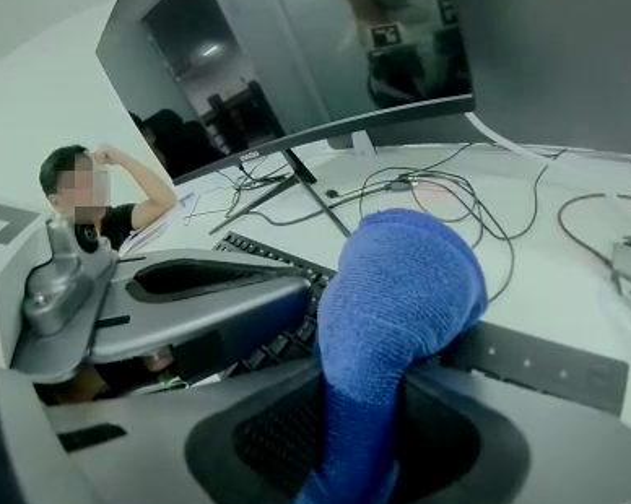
Input: What distance separates the blue cloth at pixel (378, 360) from the camera? I need it in cm. Use a full sentence.
Output: By my estimate, the blue cloth at pixel (378, 360) is 8.4 centimetres from the camera.
Input: Depth to the spot at pixel (399, 243), please. I need it in cm. Use a full sentence.
Output: By my estimate, the spot at pixel (399, 243) is 10.0 centimetres from the camera.
Input: Distance of the spot at pixel (402, 407) from the lens? I need it in cm. Use a full sentence.
Output: The spot at pixel (402, 407) sits 8.6 centimetres from the camera.
Input: From this vantage point, how far off is the spot at pixel (165, 298)? I need it in cm. Use a full sentence.
Output: The z-distance from the camera to the spot at pixel (165, 298) is 10.4 centimetres.
Input: Where along the depth axis is the spot at pixel (274, 56), counting from the camera? I need it in cm. Use a full sentence.
Output: The range from the camera to the spot at pixel (274, 56) is 23.7 centimetres.
Input: distance camera the spot at pixel (309, 213)
I need it in cm. Use a full sentence.
Output: By my estimate, the spot at pixel (309, 213) is 37.0 centimetres from the camera.
